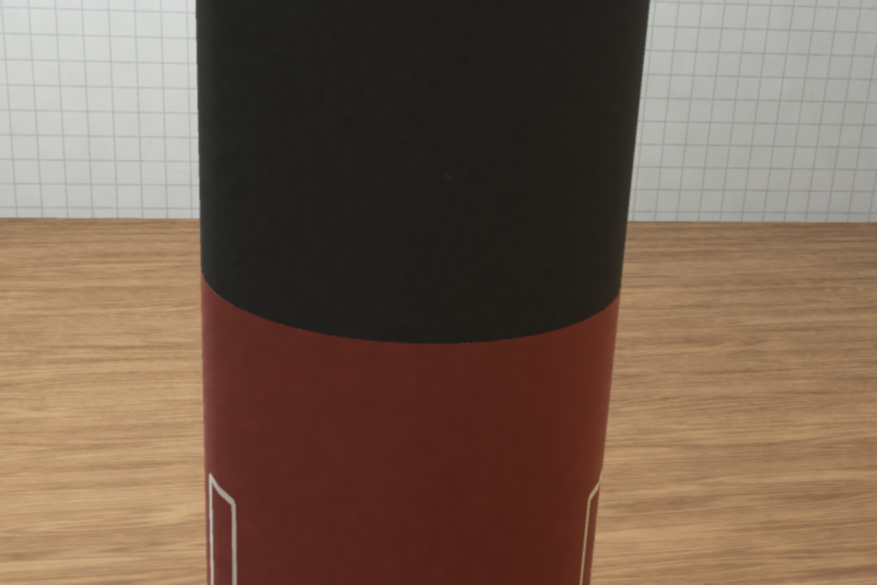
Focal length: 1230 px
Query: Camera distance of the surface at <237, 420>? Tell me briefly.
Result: About 239 mm from the camera.
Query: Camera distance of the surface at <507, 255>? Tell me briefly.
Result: About 217 mm from the camera.
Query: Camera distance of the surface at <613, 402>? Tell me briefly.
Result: About 2046 mm from the camera.
